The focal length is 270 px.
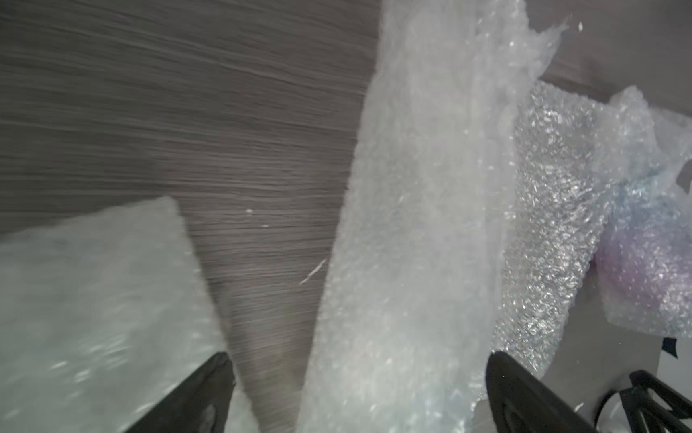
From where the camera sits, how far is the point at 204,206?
0.500 feet

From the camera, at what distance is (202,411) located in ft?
0.27

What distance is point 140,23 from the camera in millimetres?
132

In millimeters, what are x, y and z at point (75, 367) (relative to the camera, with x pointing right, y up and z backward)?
(-134, -70, -138)

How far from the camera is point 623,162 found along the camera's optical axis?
26.5 centimetres

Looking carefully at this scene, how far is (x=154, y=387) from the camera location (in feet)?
0.50

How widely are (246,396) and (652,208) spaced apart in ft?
1.32

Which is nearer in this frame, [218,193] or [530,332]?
[218,193]

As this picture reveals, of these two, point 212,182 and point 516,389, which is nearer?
point 516,389

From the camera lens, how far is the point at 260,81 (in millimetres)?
156

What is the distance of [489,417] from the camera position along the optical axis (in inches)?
11.24

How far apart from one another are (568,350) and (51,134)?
1.663 feet

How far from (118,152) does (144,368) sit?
10.8cm

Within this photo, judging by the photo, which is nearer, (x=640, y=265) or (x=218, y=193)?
(x=218, y=193)

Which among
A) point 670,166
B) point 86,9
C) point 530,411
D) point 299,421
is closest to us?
point 530,411

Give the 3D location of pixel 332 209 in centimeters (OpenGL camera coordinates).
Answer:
(-0.8, 0.4, -18.3)

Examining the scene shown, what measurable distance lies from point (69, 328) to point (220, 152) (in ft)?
0.35

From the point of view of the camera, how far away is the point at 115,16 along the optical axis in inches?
5.05

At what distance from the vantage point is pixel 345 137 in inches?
7.09

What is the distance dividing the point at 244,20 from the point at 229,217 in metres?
0.10

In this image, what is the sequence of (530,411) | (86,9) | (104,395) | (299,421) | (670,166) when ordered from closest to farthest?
(530,411), (86,9), (104,395), (299,421), (670,166)

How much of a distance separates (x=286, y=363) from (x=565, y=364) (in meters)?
0.37

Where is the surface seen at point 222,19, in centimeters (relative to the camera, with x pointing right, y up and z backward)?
(-6.5, 9.8, -14.5)
